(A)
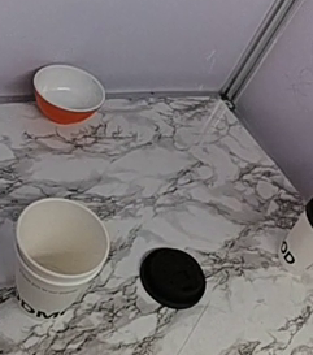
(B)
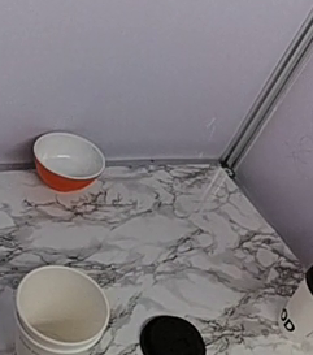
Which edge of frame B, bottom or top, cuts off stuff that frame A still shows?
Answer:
bottom
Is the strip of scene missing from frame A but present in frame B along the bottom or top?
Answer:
top
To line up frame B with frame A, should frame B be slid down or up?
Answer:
up
